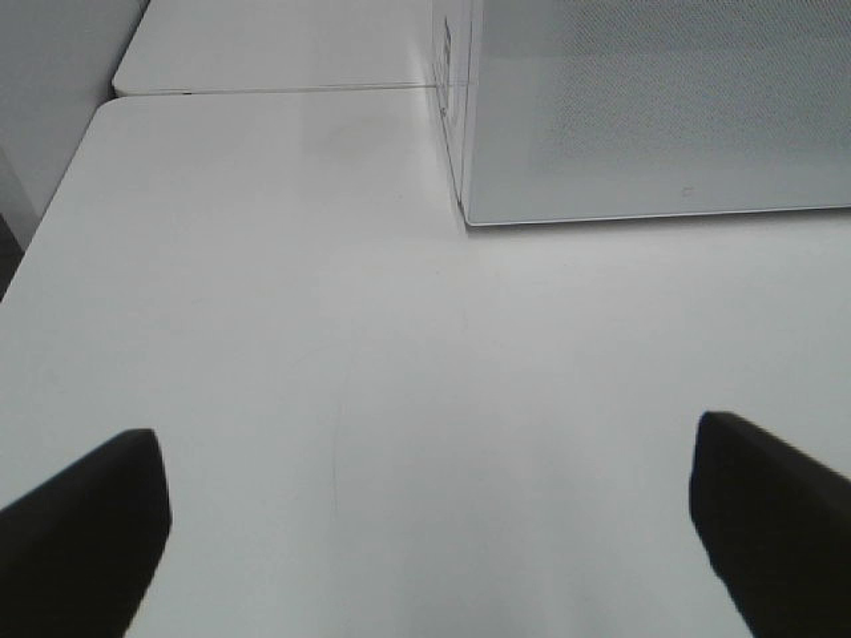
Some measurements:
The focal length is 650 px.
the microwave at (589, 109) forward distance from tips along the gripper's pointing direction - 15.0 inches.
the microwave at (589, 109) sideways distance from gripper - 4.9 inches to the right.
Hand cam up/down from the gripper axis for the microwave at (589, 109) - Up.
